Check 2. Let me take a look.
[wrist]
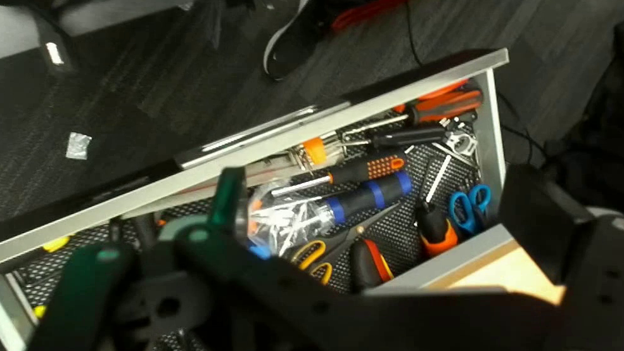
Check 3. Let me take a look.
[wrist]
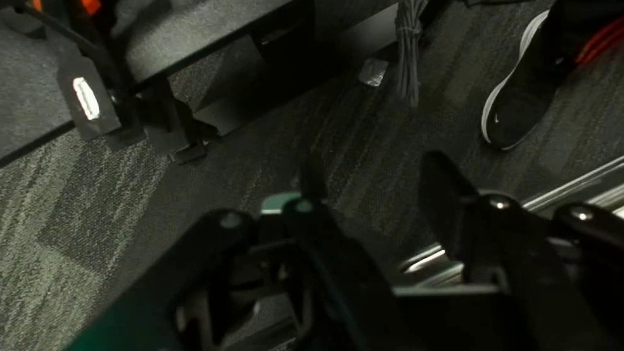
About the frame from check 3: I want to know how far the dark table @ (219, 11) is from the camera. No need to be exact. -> 13 in from the camera.
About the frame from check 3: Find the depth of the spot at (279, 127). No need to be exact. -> Depth: 45 in.
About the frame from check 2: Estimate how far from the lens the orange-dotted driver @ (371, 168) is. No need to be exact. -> 25 in, roughly.
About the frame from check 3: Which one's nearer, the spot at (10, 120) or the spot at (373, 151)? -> The nearer one is the spot at (10, 120).
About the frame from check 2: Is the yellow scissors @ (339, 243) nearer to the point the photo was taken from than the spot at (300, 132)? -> no
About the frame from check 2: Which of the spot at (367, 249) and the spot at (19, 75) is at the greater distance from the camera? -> The spot at (19, 75) is further away.
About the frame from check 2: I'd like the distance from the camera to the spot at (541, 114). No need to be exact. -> Around 70 in.
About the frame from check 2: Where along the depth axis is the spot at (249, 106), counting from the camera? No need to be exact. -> Approximately 52 in.
